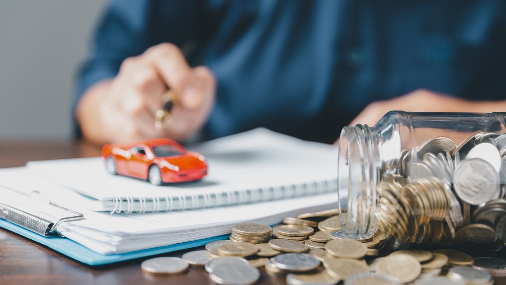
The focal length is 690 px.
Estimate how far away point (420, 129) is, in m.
0.320
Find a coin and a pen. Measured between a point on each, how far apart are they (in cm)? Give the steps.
Coin: at (310, 279), depth ≈ 27.3 cm
Pen: at (165, 109), depth ≈ 49.0 cm
Difference across the image ≈ 11.5 cm
Depth difference = 49.0 - 27.3 = 21.7 cm
Distance = sqrt(difference across the image^2 + depth difference^2) = sqrt(11.5^2 + 21.7^2) = 24.6 cm
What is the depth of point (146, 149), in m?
0.391
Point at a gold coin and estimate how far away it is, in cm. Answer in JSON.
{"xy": [400, 267], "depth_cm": 27.7}
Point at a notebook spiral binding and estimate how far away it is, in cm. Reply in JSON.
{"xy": [219, 198], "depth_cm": 35.4}
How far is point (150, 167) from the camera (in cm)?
38.2
